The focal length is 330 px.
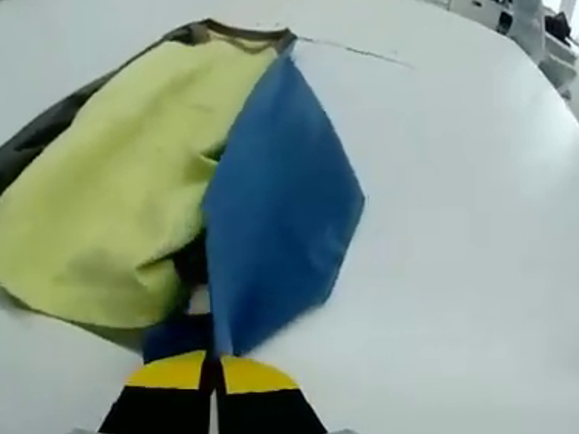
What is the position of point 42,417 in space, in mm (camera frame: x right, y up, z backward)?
(-131, -119, -120)

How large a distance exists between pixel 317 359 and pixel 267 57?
1.128 ft

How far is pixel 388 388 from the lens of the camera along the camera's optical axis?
0.166 meters

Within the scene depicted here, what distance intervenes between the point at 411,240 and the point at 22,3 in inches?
57.53

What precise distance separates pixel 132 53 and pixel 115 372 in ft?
1.391

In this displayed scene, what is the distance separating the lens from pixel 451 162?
11.81 inches

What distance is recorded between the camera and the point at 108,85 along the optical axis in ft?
0.928

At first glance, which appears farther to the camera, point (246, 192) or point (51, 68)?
point (51, 68)

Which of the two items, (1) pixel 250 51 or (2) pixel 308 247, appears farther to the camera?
(1) pixel 250 51

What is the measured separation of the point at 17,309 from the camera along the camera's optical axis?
156 millimetres

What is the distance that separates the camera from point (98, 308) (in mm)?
161

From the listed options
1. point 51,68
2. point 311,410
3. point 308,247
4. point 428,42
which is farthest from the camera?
point 428,42

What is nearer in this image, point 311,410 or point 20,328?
point 311,410

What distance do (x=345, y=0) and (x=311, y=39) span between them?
1.067 ft

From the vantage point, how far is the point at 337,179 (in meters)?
0.247

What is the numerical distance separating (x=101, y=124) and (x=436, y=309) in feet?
0.959

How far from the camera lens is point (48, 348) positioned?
147 mm

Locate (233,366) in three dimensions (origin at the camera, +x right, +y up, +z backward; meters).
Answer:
(-0.016, -0.049, -0.097)

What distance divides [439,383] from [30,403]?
246 millimetres

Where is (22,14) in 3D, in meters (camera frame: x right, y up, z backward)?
(-0.789, 0.657, -0.619)

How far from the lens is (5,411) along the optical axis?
0.114 metres

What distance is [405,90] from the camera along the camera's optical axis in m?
0.380

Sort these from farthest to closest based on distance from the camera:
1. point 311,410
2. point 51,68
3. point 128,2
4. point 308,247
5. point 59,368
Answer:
point 128,2, point 51,68, point 308,247, point 59,368, point 311,410
